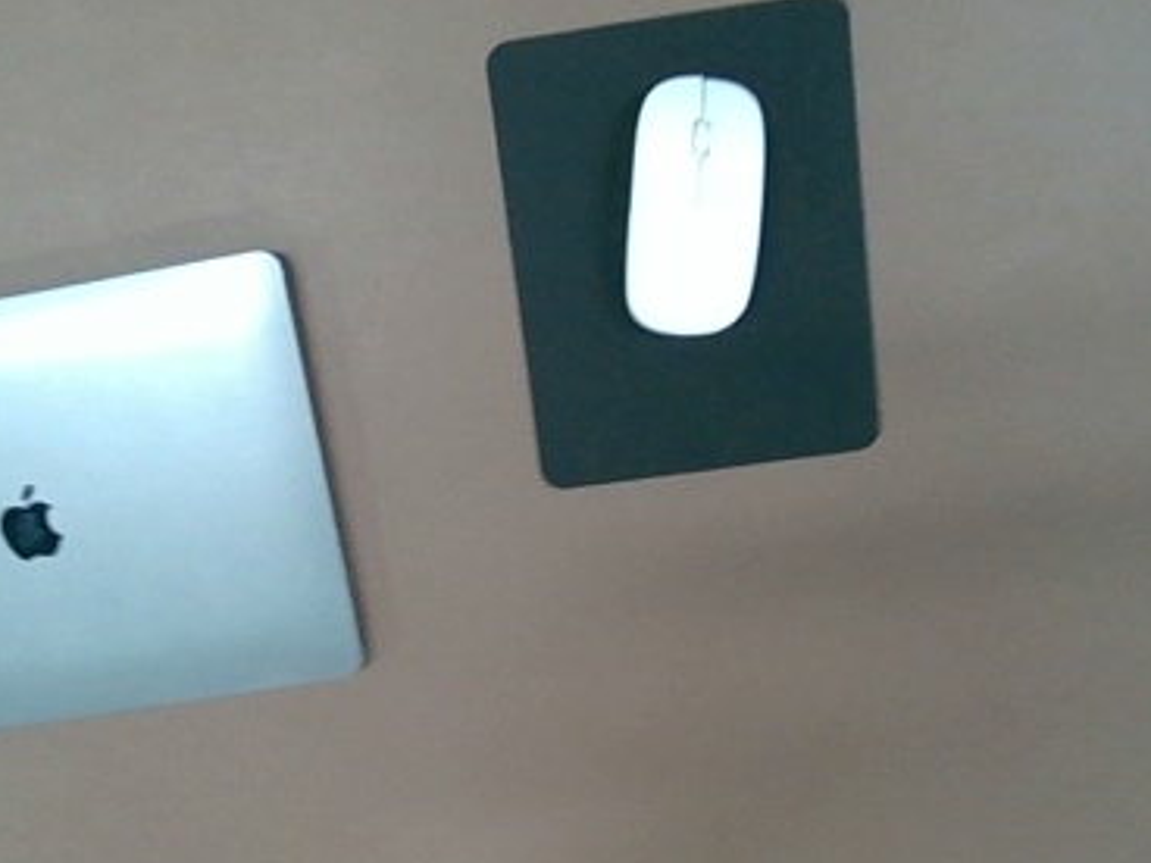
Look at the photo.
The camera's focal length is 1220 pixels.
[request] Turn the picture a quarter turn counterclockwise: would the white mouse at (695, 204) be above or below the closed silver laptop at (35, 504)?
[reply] Above.
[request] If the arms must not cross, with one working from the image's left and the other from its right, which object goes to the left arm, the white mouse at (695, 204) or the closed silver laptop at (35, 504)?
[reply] The closed silver laptop.
